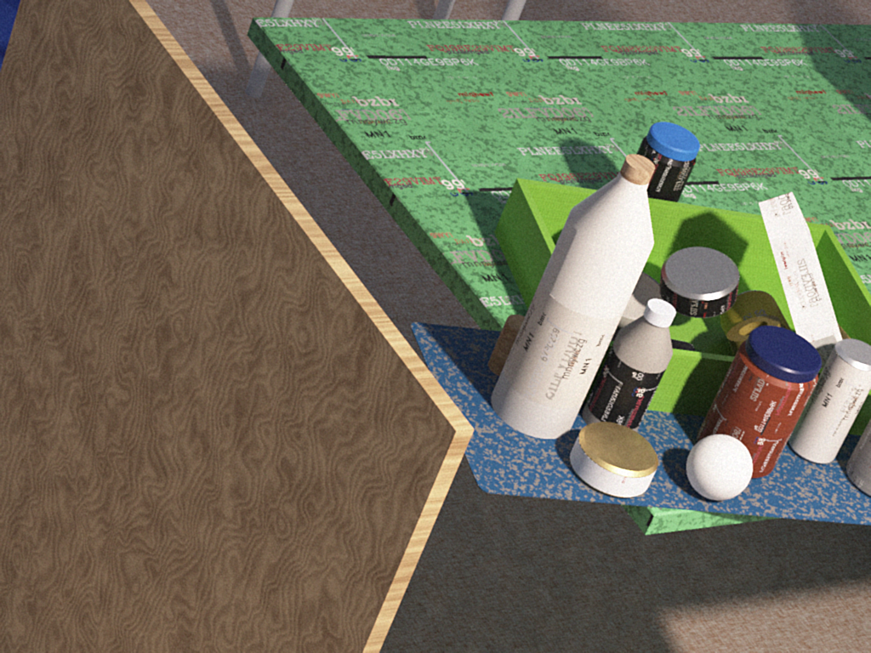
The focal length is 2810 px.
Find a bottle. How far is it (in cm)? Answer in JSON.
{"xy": [633, 369], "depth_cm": 283.5}
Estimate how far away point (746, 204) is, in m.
3.396
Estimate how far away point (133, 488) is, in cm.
303.7
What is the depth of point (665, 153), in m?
3.157
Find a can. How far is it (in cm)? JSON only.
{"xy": [699, 282], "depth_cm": 304.0}
